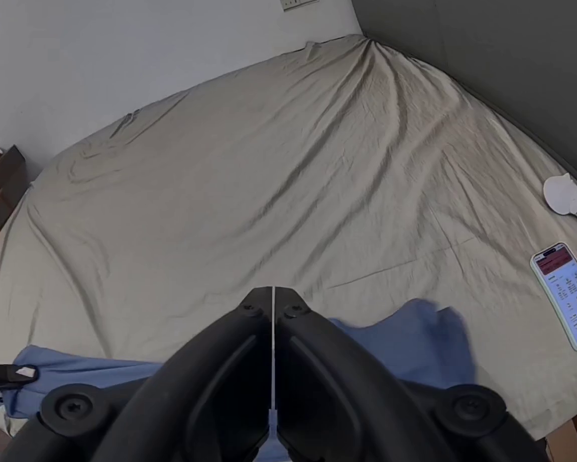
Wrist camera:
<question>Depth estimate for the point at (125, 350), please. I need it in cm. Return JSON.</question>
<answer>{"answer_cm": 40.7}</answer>
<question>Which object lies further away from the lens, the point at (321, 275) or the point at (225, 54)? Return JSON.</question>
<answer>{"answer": "point at (225, 54)"}</answer>
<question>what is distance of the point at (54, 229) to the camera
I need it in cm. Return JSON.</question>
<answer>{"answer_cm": 74.6}</answer>
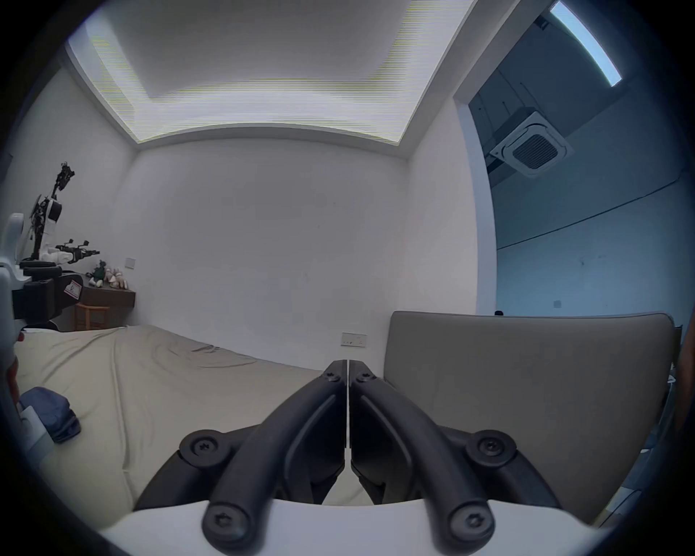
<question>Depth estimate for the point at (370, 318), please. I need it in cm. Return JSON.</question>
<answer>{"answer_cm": 146.7}</answer>
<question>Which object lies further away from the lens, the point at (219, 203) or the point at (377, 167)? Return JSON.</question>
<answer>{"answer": "point at (377, 167)"}</answer>
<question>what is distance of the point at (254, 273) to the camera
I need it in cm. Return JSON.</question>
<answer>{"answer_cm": 139.9}</answer>
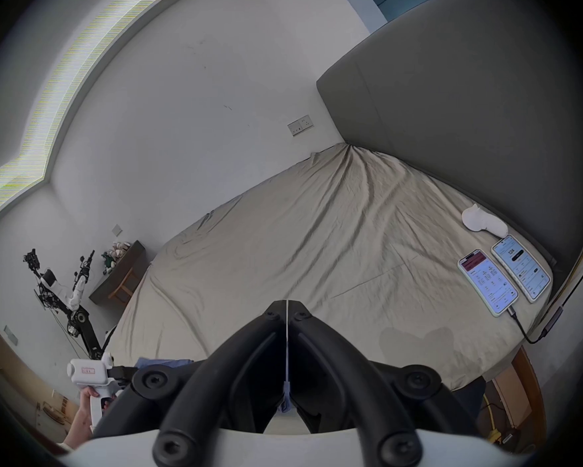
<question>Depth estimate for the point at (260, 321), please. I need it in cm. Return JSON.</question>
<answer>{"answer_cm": 8.4}</answer>
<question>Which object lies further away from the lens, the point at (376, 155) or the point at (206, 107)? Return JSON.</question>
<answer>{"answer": "point at (206, 107)"}</answer>
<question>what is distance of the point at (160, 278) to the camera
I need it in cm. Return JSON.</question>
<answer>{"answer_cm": 104.1}</answer>
